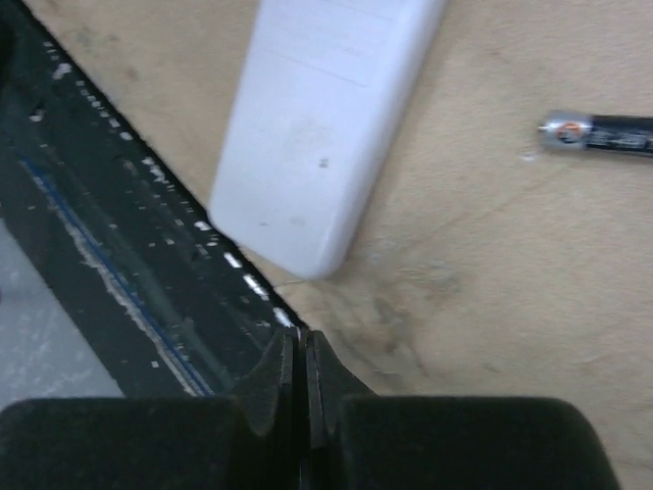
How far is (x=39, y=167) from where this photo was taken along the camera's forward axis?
0.229 m

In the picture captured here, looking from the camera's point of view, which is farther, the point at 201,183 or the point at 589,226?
the point at 201,183

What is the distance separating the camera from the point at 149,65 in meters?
0.185

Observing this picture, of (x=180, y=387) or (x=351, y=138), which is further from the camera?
(x=180, y=387)

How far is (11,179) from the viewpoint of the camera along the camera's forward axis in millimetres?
240

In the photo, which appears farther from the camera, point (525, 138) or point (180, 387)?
point (180, 387)

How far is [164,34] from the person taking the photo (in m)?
0.178

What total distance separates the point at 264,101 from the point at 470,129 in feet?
0.210

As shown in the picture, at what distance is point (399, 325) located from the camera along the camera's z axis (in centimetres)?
15.4

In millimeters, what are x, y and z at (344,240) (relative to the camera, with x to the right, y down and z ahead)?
(6, -1, 145)

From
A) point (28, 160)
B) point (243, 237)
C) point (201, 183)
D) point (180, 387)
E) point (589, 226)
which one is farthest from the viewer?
point (28, 160)

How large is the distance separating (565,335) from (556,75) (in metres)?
0.072

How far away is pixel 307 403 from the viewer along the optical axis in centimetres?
8.2

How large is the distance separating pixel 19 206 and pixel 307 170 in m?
0.195

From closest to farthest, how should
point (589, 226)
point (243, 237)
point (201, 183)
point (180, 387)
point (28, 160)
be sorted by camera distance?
1. point (589, 226)
2. point (243, 237)
3. point (201, 183)
4. point (180, 387)
5. point (28, 160)

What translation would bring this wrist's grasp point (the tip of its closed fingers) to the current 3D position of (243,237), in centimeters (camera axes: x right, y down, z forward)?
(-2.1, -3.1, 0.8)

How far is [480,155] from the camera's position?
0.131m

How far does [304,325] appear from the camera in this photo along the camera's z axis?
17.3cm

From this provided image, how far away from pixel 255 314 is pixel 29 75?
176mm

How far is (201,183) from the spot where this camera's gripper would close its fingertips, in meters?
0.079

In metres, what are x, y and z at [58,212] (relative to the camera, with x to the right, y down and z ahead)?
(-0.141, -0.017, 0.226)

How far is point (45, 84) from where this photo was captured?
21.7cm

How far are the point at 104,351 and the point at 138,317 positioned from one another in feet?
0.118

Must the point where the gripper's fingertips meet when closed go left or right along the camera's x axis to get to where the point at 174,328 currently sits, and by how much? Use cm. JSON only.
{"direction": "left", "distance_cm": 6.2}

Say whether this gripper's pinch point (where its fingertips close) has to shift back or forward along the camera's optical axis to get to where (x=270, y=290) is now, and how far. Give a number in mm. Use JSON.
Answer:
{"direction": "forward", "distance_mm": 29}

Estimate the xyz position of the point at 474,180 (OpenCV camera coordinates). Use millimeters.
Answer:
(44, -19, 133)

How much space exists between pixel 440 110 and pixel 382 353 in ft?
0.275
